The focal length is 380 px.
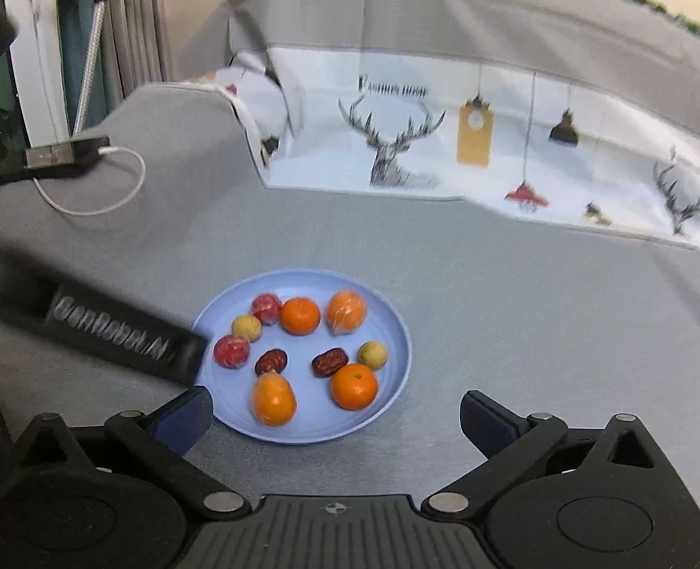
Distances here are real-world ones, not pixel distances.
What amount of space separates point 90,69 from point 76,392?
27.32 inches

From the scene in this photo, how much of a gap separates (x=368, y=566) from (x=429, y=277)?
41.2 cm

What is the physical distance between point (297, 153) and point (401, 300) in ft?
1.225

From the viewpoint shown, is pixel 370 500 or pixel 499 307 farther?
pixel 499 307

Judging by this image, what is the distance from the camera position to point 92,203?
0.302 metres

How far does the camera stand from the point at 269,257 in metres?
0.452

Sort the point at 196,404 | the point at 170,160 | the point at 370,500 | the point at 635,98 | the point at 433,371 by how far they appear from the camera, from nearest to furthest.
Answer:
the point at 370,500 < the point at 196,404 < the point at 433,371 < the point at 170,160 < the point at 635,98

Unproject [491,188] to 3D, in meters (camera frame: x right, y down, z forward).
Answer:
(0.242, -0.165, 0.611)

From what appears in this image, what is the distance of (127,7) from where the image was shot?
0.615m

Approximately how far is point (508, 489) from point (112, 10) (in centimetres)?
96.3

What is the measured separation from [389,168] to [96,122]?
70.0 centimetres

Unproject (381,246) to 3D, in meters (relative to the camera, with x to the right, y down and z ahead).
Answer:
(0.039, -0.048, 0.485)

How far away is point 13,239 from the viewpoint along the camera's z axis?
0.773 feet

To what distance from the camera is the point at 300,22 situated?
0.585 metres

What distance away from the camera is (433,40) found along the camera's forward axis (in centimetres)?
56.3

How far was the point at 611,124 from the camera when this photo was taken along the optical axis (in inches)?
20.55

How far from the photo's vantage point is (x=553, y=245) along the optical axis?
504 mm

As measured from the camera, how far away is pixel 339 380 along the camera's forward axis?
0.974 ft

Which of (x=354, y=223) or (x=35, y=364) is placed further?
(x=354, y=223)

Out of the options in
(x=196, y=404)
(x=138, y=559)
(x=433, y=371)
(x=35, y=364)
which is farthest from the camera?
(x=433, y=371)

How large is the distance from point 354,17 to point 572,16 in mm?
399

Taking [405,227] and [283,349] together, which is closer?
[283,349]

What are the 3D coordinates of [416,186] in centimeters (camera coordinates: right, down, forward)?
(10.8, -15.8, 60.1)
